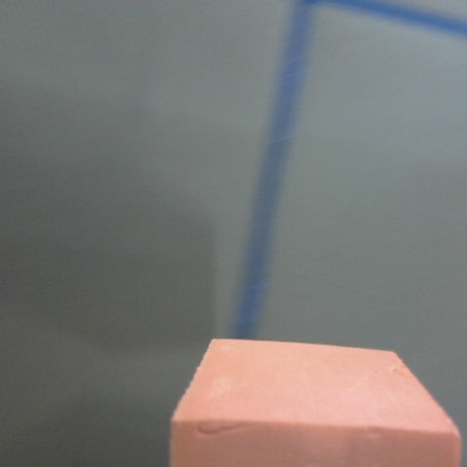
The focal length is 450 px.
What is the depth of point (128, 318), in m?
0.229
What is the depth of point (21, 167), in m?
0.223
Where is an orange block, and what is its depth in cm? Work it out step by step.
Location: (263, 404)
Edges: (179, 403), (437, 403)
Apparent size = 437 - 179 = 258 px
Real size: about 6.1 cm
Depth = focal length * real size / apparent size = 450 * 6.1 / 258 = 10.6 cm
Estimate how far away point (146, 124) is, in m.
0.233
